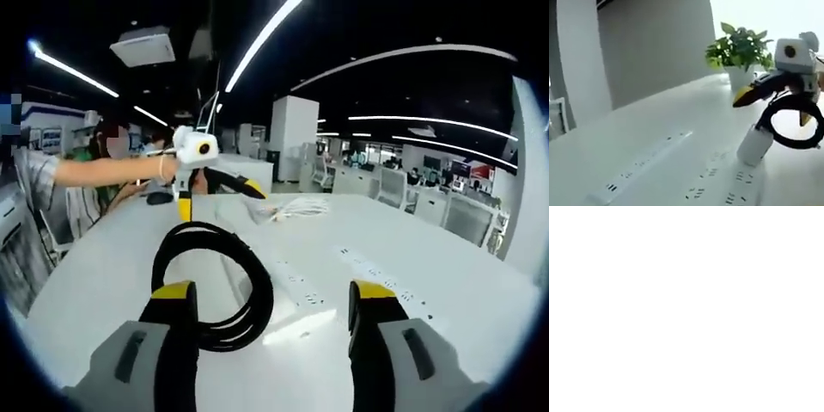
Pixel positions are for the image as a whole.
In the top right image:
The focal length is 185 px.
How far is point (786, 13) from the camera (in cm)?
170.1
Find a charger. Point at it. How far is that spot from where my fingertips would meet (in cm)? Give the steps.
Where the fingertips would meet: pixel (694, 199), depth ≈ 12.4 cm
Charger: pixel (753, 144), depth ≈ 24.3 cm
Ahead = object depth - fingertip depth = 24.3 - 12.4 = 11.9 cm
Right of the fingertips ≈ 7.8 cm
Down from the fingertips ≈ -2.8 cm
Total distance = √(ahead² + right² + down²) = √(11.9² + 7.8² + (-2.8)²) = 14.5 cm
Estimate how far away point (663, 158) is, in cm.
36.8
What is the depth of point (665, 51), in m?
2.489
